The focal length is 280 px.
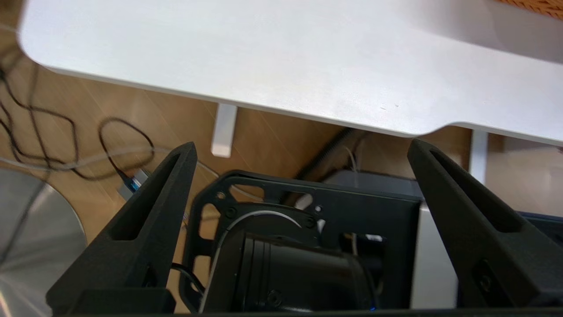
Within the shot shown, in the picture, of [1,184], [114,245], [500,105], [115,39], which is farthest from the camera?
[1,184]

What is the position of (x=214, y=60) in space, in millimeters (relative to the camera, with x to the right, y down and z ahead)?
(-70, -101, 279)

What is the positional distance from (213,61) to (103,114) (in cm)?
84.8

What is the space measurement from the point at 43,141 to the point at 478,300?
1.179 meters

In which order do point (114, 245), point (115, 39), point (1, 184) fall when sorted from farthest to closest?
point (1, 184) > point (115, 39) > point (114, 245)

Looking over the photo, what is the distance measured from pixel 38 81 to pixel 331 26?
104.3 centimetres

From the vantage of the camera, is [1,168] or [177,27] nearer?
[177,27]

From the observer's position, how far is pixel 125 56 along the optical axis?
0.267m

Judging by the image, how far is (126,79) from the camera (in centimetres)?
26.7

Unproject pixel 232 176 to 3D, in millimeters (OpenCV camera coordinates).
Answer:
(-52, 14, 279)

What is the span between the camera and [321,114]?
0.959ft

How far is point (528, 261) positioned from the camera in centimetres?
6.6

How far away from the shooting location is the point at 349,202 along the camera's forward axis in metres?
0.302

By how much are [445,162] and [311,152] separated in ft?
3.133

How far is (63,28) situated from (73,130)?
2.694ft

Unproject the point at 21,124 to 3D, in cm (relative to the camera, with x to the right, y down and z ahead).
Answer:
(-84.1, -12.0, 89.5)

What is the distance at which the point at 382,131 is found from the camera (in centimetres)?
31.0

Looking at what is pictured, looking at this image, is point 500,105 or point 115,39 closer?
point 115,39

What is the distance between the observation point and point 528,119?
32.8 cm

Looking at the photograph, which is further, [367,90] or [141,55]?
[367,90]

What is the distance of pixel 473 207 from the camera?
0.270 ft

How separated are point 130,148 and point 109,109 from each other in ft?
0.476

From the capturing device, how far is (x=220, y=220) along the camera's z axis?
27.2 cm
